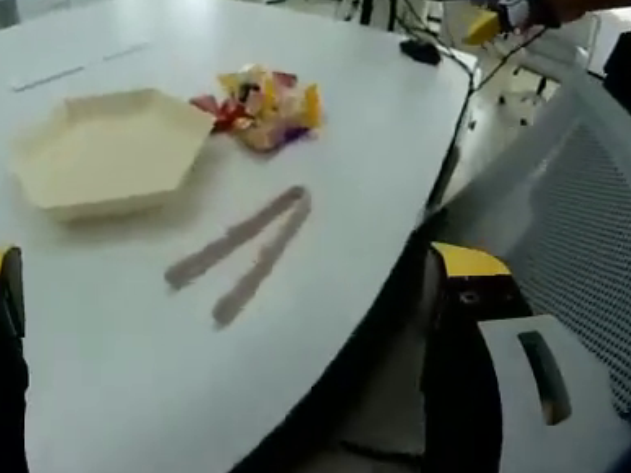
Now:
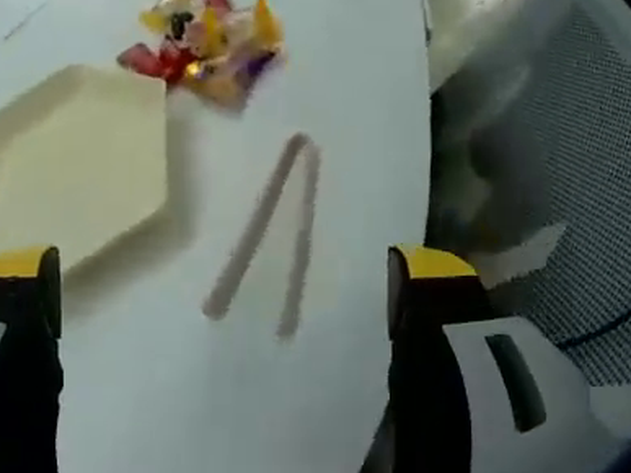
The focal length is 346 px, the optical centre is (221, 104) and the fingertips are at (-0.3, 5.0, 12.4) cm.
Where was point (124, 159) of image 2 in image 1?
[162, 160]
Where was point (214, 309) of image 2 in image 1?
[175, 280]
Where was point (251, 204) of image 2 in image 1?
[241, 219]
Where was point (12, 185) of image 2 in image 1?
[67, 150]
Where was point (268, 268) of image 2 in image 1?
[232, 266]
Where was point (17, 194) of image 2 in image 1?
[68, 157]
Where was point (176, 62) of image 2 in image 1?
[231, 114]
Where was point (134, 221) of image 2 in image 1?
[146, 191]
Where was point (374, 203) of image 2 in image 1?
[341, 252]
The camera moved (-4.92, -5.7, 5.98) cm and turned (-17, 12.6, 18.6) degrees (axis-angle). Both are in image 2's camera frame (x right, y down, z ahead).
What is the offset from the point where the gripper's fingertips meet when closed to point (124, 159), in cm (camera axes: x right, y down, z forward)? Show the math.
In image 1: (162, 160)
Lens distortion: small
With the camera's turn undone = (162, 160) rotated by (17, -12.6, -18.6) degrees = (87, 88)
Disparity in y = 88 − 159 = -71 px
Pixels from centre = 88 − 104 = -16 px
Depth = (focal length × move down − pixels from centre × move ahead) ÷ disparity = (346 × (-5.7) − (-16) × 5.98) ÷ (-71) = (-1972.2 − (-95.68)) ÷ (-71) = -1876.52 ÷ (-71) = 26.4 cm
Right of the camera ≈ -7.6 cm
Down from the camera ≈ 4.3 cm
Offset = (right, down, depth) − fingertips = (-7.6, 4.3, 26.4) − (-0.3, 5.0, 12.4) = (-7.3, -0.7, 14.0) cm
Would the fingertips close on that exact spot? no
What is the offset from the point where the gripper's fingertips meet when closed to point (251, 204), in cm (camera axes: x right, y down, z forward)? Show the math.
In image 1: (241, 219)
Lens distortion: small
With the camera's turn undone = (241, 219) rotated by (17, -12.6, -18.6) degrees = (184, 114)
Disparity in y = 114 − 204 = -90 px
Pixels from centre = 114 − 104 = 10 px
Depth = (focal length × move down − pixels from centre × move ahead) ÷ disparity = (346 × (-5.7) − 10 × 5.98) ÷ (-90) = (-1972.2 − 59.8) ÷ (-90) = -2032 ÷ (-90) = 22.6 cm
Right of the camera ≈ 2.0 cm
Down from the camera ≈ 6.7 cm
Offset = (right, down, depth) − fingertips = (2.0, 6.7, 22.6) − (-0.3, 5.0, 12.4) = (2.3, 1.7, 10.2) cm
Would the fingertips close on that exact spot? no
